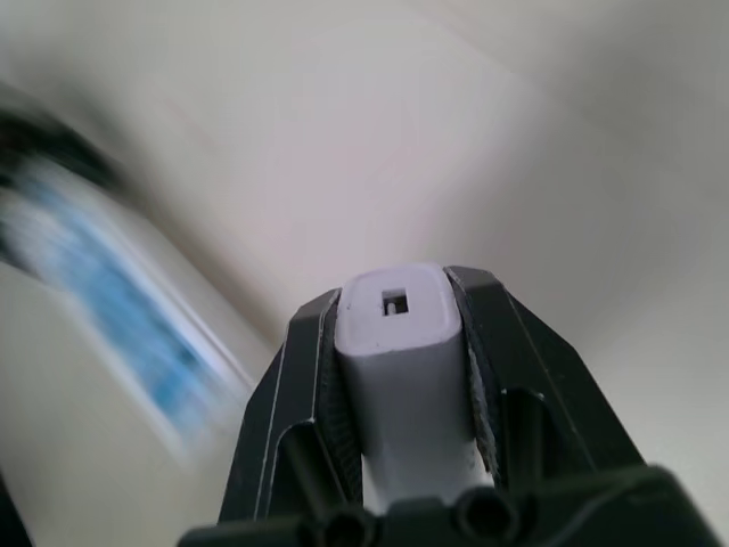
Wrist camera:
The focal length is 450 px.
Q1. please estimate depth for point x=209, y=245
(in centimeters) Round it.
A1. approximately 22 cm

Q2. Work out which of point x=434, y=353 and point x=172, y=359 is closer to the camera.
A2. point x=434, y=353

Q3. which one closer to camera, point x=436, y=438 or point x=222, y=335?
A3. point x=436, y=438

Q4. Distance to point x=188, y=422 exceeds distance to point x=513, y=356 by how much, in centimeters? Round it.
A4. approximately 13 cm

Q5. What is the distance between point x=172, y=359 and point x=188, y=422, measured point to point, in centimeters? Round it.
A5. approximately 3 cm

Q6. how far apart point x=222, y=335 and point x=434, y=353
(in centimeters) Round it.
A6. approximately 14 cm

